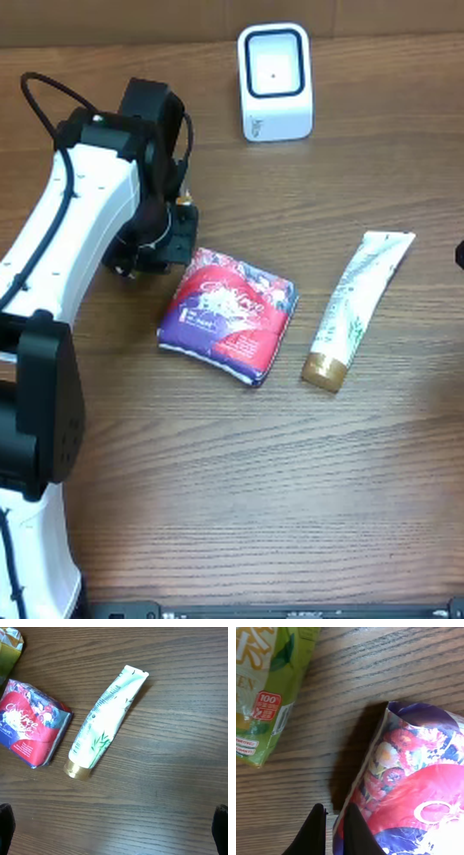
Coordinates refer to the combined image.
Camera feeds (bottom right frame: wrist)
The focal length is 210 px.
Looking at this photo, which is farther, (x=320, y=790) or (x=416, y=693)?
(x=320, y=790)

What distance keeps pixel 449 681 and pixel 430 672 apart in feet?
0.051

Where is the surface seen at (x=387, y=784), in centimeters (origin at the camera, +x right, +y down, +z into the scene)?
(1.9, 2.3, 11.0)

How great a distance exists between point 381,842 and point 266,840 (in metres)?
0.134

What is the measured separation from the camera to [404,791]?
110mm

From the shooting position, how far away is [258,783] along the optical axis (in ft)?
0.559

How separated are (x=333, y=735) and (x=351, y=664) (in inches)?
2.08

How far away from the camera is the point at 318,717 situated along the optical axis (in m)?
0.152

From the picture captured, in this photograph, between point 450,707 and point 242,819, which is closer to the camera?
point 450,707

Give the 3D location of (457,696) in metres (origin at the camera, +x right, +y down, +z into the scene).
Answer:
(0.076, -0.032, 0.154)

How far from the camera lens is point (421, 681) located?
14.7cm

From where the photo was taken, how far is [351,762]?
0.553ft

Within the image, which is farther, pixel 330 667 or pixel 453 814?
pixel 330 667

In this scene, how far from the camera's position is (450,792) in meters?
0.109

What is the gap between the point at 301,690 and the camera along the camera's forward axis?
143mm

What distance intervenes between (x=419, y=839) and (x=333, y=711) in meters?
0.098

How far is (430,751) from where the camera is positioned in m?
0.102
